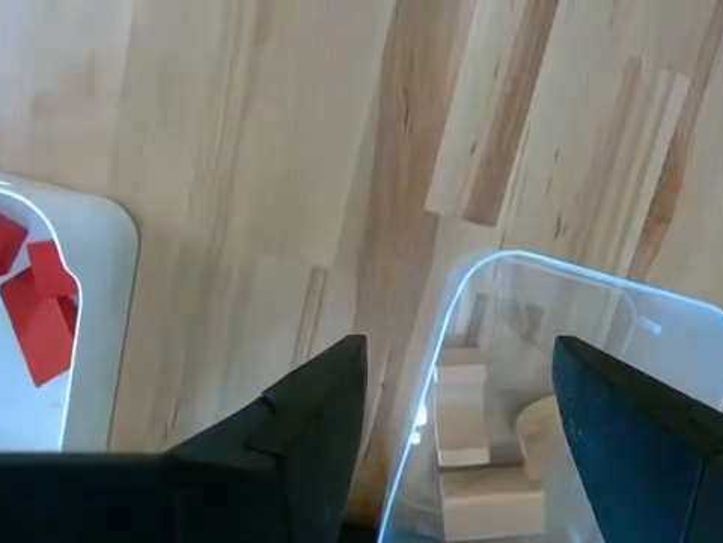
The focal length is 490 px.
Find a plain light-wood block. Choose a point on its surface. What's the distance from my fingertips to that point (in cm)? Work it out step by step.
Where the fingertips would meet: at (468, 361), depth: about 11.0 cm
Plain light-wood block: at (491, 498), depth: about 28.8 cm
Forward = object depth - fingertip depth = 28.8 - 11.0 = 17.8 cm
Right of the fingertips: about 3.0 cm
Down from the fingertips: about 11.2 cm
Distance = sqrt(forward^2 + right^2 + down^2) = sqrt(17.8^2 + 3.0^2 + 11.2^2) = 21.2 cm
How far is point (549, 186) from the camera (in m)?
0.290
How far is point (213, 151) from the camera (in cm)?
27.6
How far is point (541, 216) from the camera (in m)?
0.293
